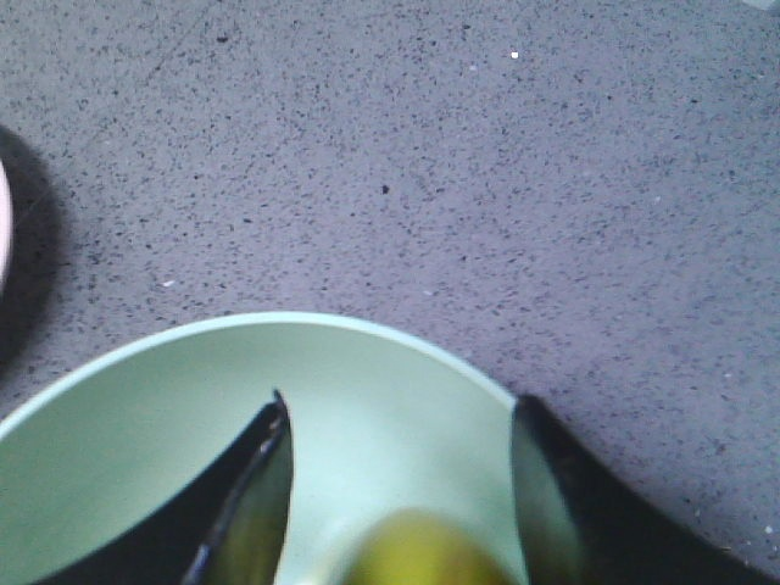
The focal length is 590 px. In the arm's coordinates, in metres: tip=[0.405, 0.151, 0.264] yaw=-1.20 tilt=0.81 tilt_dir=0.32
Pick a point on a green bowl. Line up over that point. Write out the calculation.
Green bowl: at (399, 425)
Going straight down, the gripper lands at: (384, 503)
Offset right in the image ≈ 0.006 m
Offset up in the image ≈ 0.023 m
Image right, in the arm's axes = (cos(yaw), sin(yaw)) = (cos(-1.20), sin(-1.20)) = (0.362, -0.932)
Image up, in the arm's axes = (-sin(yaw), cos(yaw)) = (0.932, 0.362)
Move = offset right * image right + offset up * image up = 0.006 * (0.362, -0.932) + 0.023 * (0.932, 0.362) = (0.024, 0.003) m
Target = tip + move = (0.405, 0.151) + (0.024, 0.003) = (0.429, 0.154) m
Distance to move = sqrt(0.024^2 + 0.003^2) = 0.024 m
Lined up to begin with (within 0.02 m)? 0.024 >= 0.02, so no
